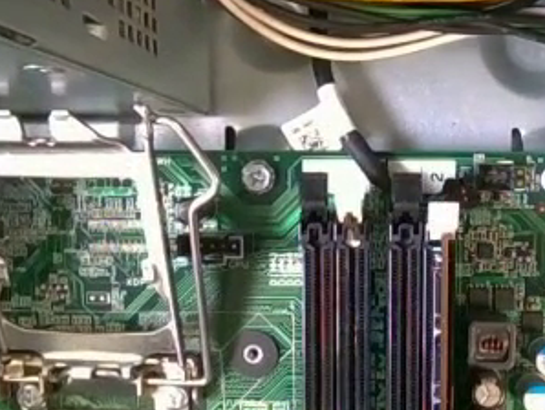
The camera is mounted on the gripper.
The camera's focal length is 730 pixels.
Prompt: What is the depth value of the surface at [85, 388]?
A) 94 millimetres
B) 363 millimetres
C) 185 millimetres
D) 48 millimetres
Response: C

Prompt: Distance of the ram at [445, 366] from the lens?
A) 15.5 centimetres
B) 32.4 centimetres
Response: A

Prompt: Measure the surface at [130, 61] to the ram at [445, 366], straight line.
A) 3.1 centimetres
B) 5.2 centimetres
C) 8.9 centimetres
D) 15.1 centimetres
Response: C

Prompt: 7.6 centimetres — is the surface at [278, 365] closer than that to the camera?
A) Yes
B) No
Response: B

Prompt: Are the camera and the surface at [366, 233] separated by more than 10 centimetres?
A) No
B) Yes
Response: B

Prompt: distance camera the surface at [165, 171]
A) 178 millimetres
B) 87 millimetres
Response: A

